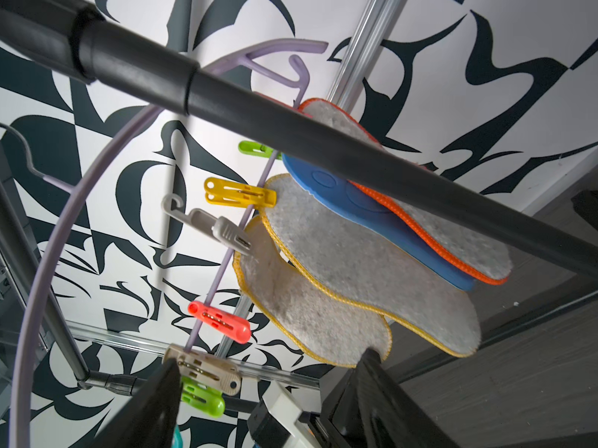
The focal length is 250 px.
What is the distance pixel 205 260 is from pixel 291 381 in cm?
62.3

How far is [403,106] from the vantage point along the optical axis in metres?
0.401

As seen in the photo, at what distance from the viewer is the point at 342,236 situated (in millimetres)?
209

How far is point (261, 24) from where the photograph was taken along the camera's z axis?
0.326m

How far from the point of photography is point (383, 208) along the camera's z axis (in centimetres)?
19.6

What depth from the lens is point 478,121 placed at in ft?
1.383

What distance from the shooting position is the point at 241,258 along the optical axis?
0.211 m

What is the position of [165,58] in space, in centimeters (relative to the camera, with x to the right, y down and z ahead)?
(-6.3, -7.2, 11.2)

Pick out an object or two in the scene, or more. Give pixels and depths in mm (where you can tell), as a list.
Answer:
- hanger (288, 47)
- pegs (238, 196): 186 mm
- beige peg (207, 370)

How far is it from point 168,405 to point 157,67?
0.424 ft

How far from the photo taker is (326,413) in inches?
10.91

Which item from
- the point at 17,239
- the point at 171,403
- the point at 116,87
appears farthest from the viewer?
the point at 17,239

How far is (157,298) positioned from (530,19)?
0.869m

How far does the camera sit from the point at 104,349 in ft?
2.506

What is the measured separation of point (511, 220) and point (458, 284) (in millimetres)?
63

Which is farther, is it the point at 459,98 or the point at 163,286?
the point at 163,286

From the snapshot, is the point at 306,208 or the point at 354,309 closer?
the point at 306,208

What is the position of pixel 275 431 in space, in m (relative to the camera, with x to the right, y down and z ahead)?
(-0.022, 0.174, 0.222)
